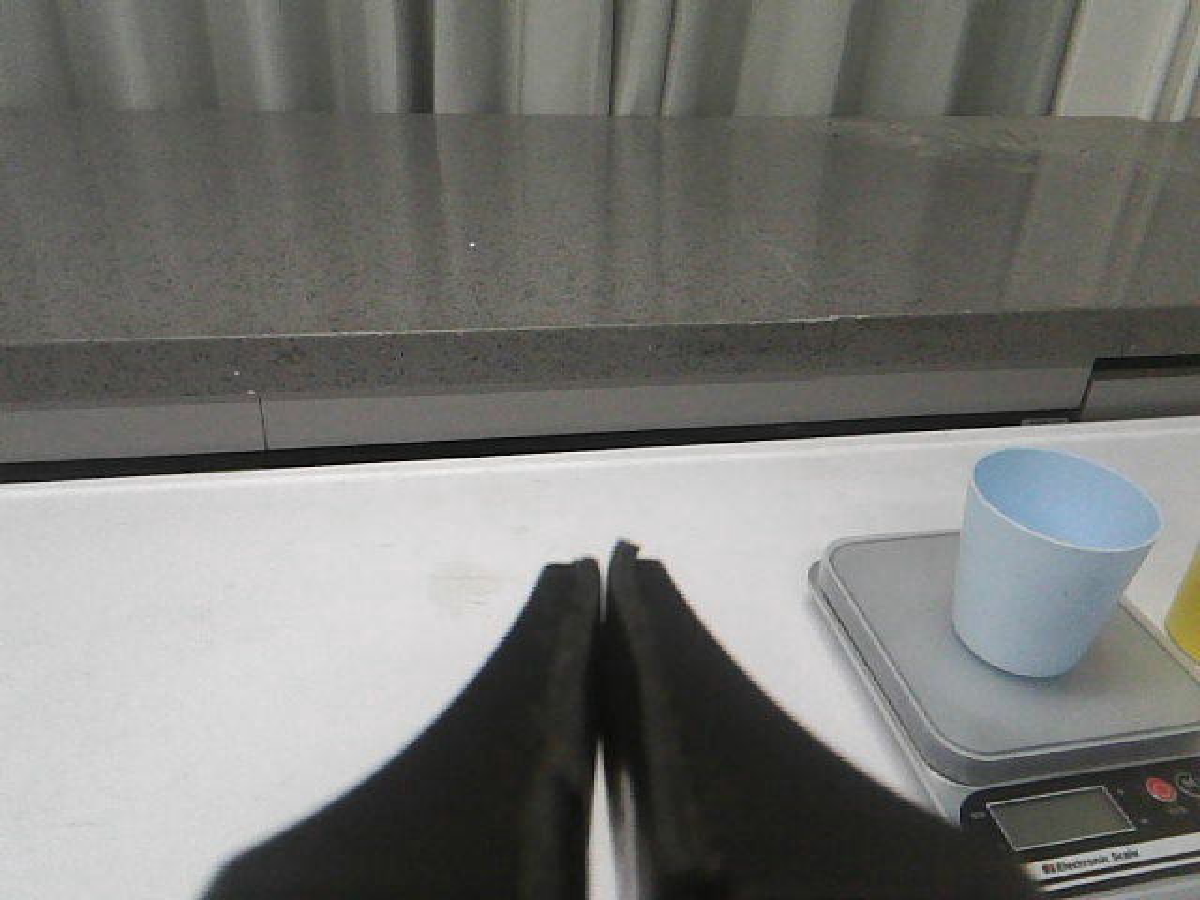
1. Need the cup's length. Reply in plain English.
Roughly 4.0 inches.
2. Compute the depth of the scale in camera coordinates. Reply in plain English.
Maybe 16.0 inches.
